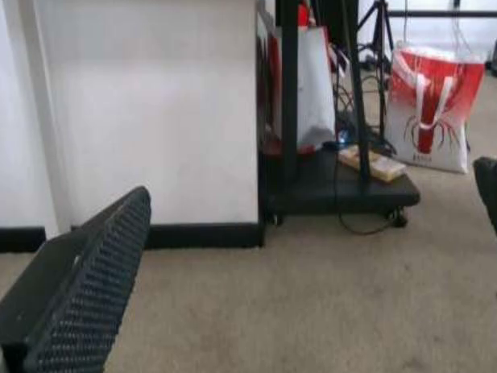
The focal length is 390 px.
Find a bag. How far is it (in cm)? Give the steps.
Position in the image: (434, 84)
Endpoints: (389, 101), (468, 114)
Size in the image = sqrt((468 - 389)^2 + (114 - 101)^2) = 80 px
Actual size: about 25.0 cm
Distance from the camera = focal length * actual size / size in the image = 390 * 25.0 / 80 = 121.9 cm
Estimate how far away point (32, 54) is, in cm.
73.0
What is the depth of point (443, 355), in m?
0.667
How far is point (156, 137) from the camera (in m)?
0.869
